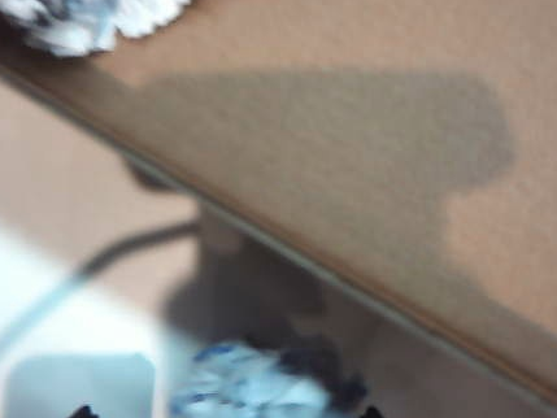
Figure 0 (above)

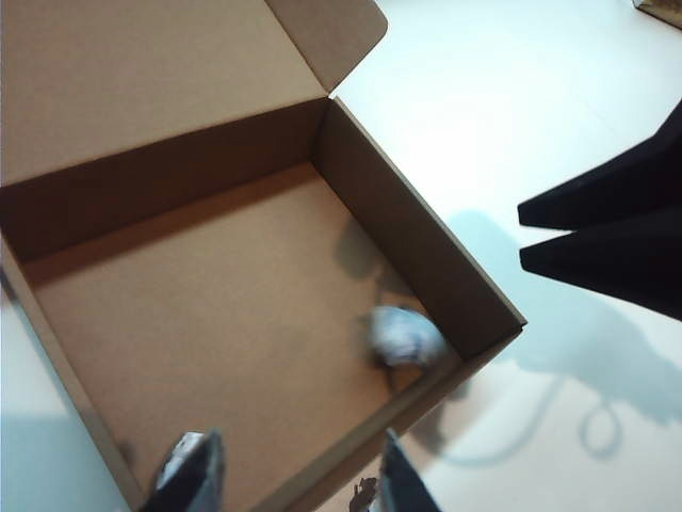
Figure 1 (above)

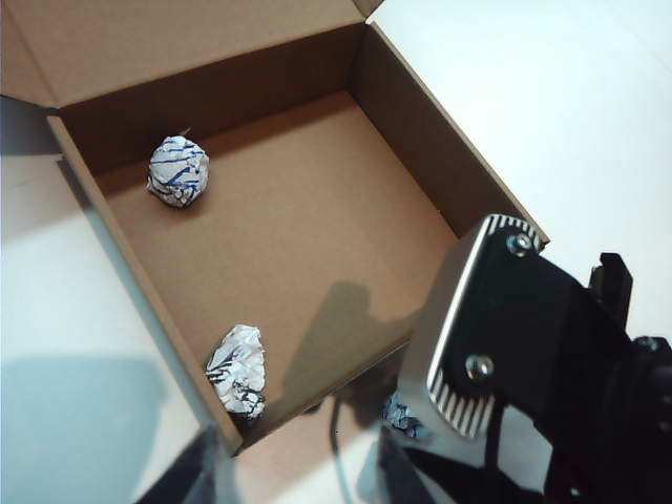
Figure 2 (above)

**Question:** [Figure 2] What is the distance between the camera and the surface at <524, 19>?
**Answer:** 45.8 centimetres

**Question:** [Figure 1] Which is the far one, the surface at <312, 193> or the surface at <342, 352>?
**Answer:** the surface at <312, 193>

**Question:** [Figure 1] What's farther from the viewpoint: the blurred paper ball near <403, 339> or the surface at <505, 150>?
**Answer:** the surface at <505, 150>

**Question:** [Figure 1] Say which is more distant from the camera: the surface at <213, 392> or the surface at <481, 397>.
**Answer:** the surface at <481, 397>

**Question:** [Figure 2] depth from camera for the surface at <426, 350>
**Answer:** 14.2 centimetres

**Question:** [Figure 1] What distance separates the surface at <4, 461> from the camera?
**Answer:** 21.6 centimetres

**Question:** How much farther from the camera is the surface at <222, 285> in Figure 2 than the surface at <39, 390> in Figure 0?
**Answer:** 15.3 centimetres

